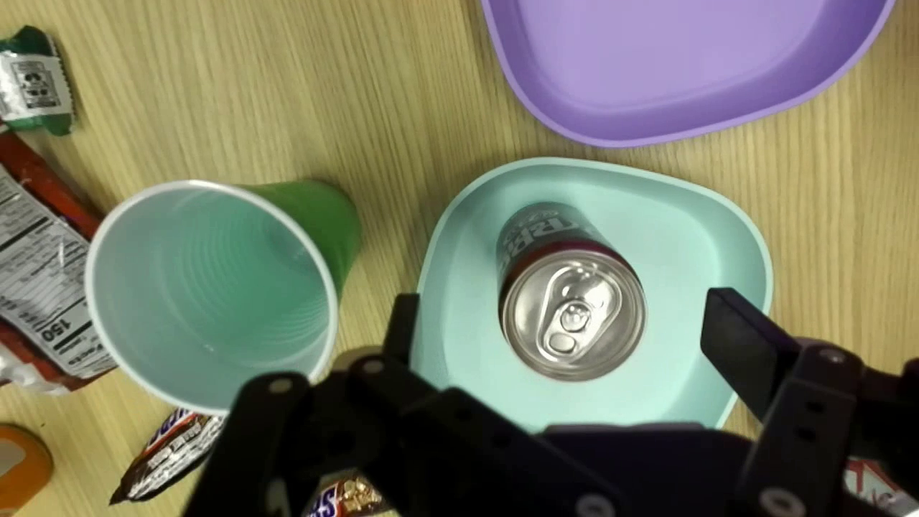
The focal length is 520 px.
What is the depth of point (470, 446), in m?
0.082
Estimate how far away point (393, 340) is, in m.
0.128
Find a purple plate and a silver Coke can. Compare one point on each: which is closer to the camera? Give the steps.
Purple plate: at (636, 72), depth: about 27.3 cm
Silver Coke can: at (572, 309), depth: about 19.8 cm
Depths: 19.8 < 27.3
Answer: silver Coke can
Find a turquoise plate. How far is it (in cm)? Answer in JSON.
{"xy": [680, 232], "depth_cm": 29.6}
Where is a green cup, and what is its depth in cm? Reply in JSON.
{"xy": [221, 259], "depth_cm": 26.1}
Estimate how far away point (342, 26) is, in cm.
27.2
